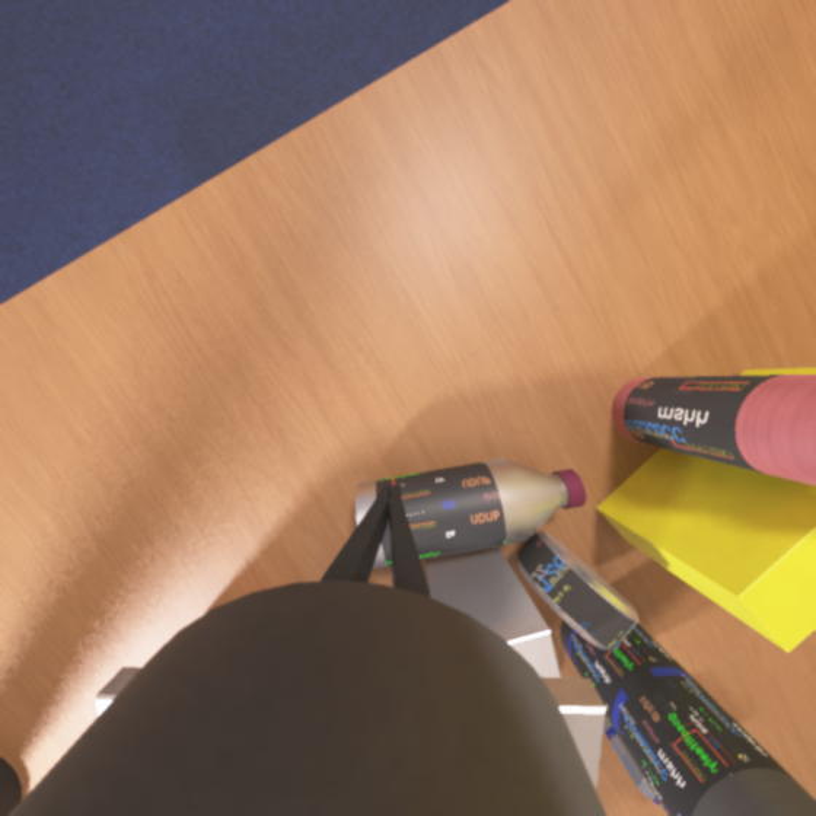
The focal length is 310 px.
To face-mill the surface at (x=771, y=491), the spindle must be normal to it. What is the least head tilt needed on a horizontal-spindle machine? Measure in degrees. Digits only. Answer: 0
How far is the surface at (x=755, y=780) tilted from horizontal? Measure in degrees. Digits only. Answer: 90
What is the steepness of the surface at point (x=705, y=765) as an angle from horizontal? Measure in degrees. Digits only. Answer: 90
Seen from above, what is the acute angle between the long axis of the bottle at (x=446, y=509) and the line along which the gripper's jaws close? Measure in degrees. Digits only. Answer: 10
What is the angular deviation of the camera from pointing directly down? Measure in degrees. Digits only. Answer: 5
